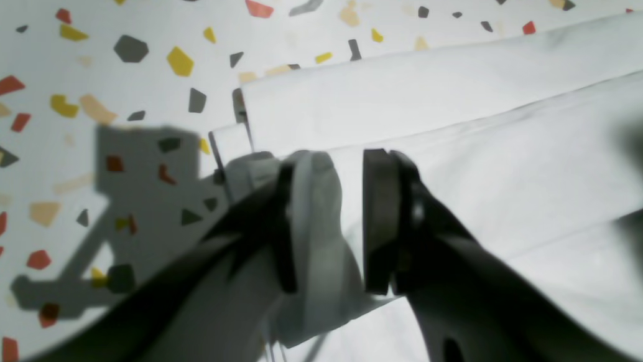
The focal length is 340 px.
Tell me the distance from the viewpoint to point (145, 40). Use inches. Roughly 7.0 in from the viewpoint.
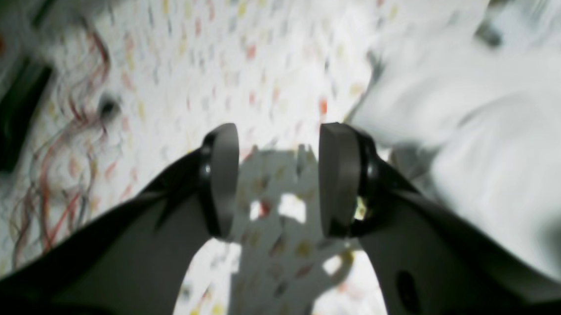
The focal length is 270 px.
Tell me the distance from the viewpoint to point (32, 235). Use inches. Roughly 13.3 in from the viewpoint.
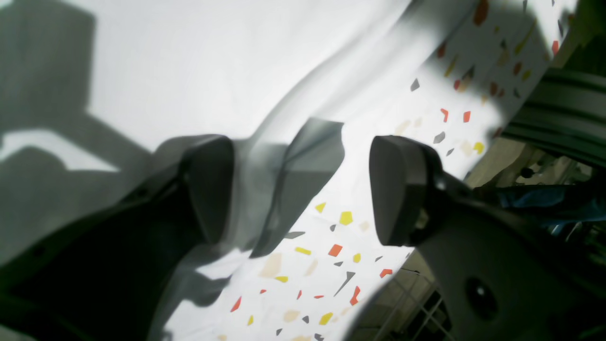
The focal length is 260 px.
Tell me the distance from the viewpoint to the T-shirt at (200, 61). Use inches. Roughly 3.8 in from the viewpoint.
